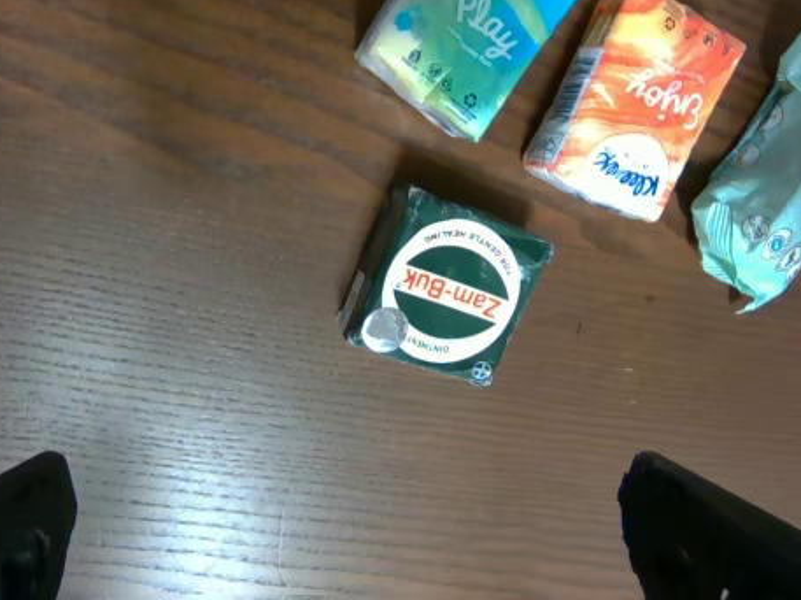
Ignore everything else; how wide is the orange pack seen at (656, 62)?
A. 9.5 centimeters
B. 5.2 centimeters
B. 5.2 centimeters
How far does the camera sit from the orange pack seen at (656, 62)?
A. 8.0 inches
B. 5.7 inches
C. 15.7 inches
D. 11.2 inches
A. 8.0 inches
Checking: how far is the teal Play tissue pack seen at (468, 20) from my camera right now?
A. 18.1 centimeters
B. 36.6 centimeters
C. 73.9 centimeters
A. 18.1 centimeters
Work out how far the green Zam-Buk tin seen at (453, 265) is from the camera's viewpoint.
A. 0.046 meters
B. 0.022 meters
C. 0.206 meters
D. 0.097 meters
C. 0.206 meters
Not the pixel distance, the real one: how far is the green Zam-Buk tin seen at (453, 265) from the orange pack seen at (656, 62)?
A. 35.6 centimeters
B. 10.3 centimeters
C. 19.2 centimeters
B. 10.3 centimeters
